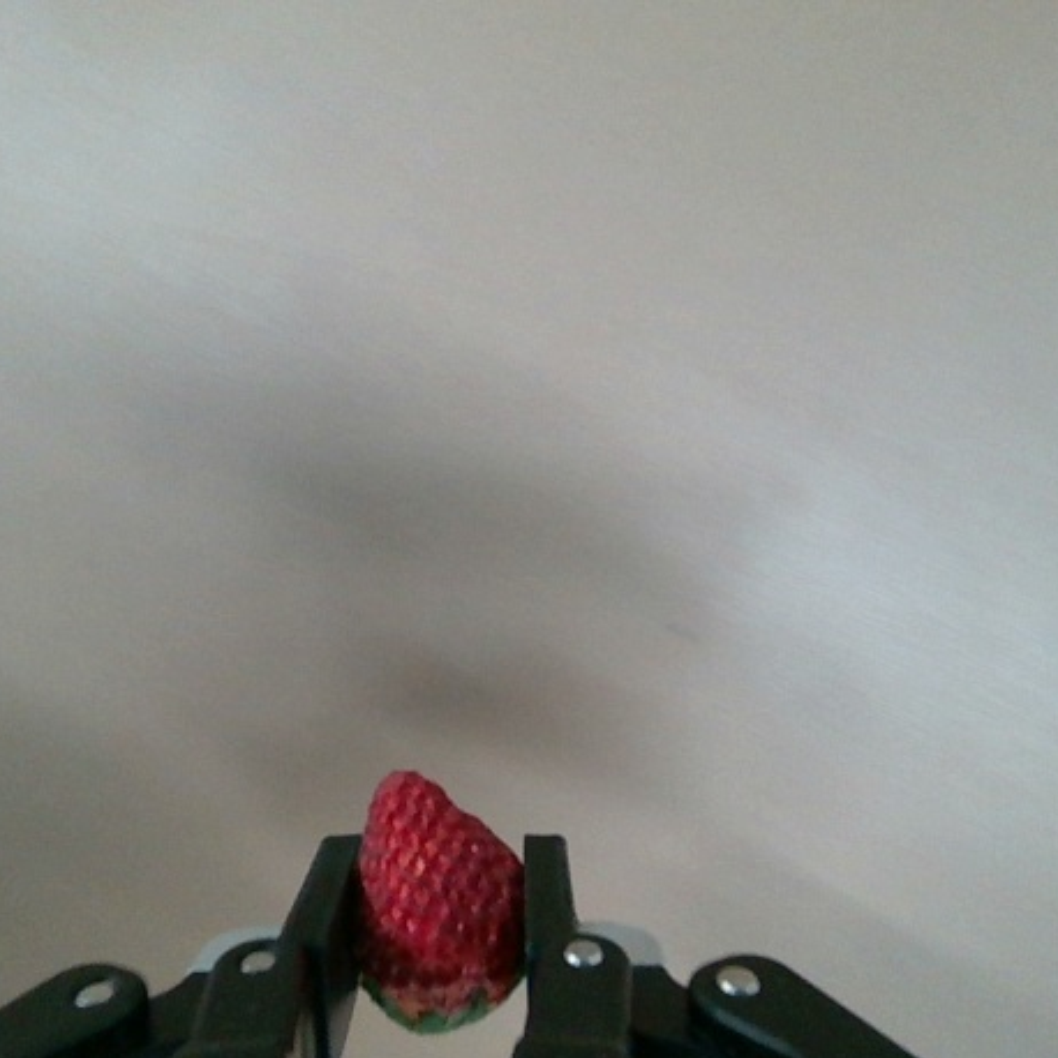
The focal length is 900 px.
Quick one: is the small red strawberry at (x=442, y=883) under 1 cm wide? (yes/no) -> No.
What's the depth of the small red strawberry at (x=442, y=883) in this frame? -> 138 mm.
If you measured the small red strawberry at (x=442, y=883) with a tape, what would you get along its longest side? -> 36 mm.
